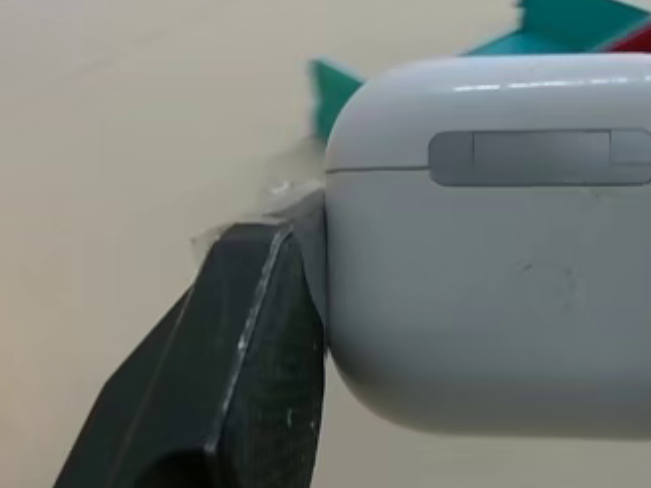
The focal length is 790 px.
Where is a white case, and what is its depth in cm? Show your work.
Pixel: (544, 243)
Edges: (547, 56), (547, 437)
Apparent size = 437 - 56 = 381 px
Physical size ≈ 4.4 cm
Distance = focal length · physical size / apparent size = 790 · 4.4 / 381 = 9.1 cm
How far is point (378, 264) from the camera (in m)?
0.089
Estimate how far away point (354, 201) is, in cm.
9.1
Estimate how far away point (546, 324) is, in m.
0.086
